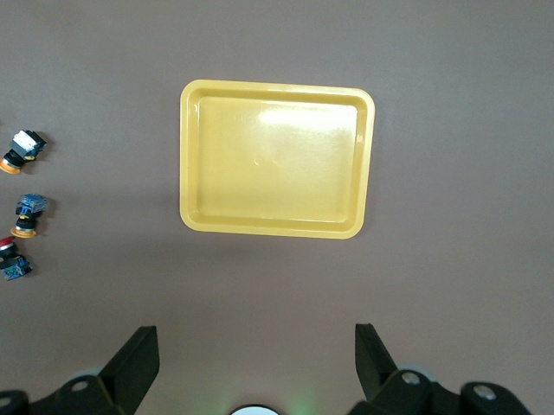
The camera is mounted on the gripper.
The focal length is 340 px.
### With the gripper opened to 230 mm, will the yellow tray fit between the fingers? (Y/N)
N

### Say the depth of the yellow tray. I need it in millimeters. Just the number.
609

